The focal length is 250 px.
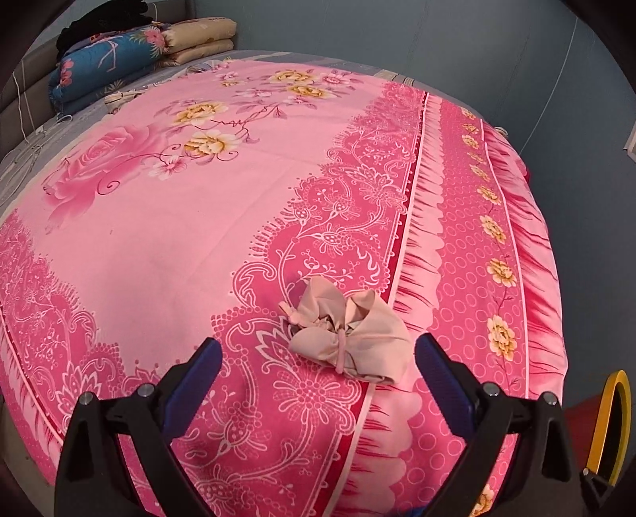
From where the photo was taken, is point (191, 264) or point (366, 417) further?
point (191, 264)

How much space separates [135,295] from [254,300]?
0.370 feet

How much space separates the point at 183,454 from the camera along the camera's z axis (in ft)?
0.365

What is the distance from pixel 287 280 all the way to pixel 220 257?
6.5 cm

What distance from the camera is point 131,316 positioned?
16.0cm

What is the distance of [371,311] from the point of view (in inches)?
6.16

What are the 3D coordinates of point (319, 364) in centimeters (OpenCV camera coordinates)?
(0.1, 6.2, 15.3)

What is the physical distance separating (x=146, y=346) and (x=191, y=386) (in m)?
0.111

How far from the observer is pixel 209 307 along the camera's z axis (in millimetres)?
179

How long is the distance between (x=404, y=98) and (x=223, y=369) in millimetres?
737

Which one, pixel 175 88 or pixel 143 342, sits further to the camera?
pixel 175 88

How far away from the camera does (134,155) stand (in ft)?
0.949

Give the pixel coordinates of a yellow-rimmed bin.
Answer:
(614, 422)

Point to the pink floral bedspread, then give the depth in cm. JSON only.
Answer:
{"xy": [167, 239], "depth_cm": 21.0}

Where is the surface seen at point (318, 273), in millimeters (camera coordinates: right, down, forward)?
(1, 2, 213)

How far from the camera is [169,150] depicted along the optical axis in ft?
0.986

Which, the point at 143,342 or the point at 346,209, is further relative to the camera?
the point at 346,209

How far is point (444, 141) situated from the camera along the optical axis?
16.55 inches

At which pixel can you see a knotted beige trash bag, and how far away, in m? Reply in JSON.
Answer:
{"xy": [350, 338], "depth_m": 0.146}

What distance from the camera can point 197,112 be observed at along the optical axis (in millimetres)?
375
